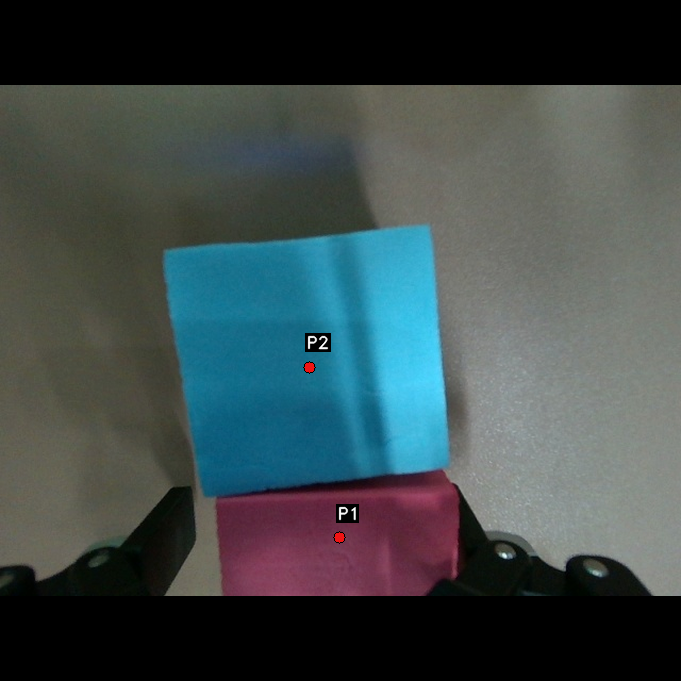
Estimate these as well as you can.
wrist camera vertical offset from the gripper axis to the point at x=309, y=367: up by 6 cm
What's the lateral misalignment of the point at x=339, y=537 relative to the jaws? right by 1 cm
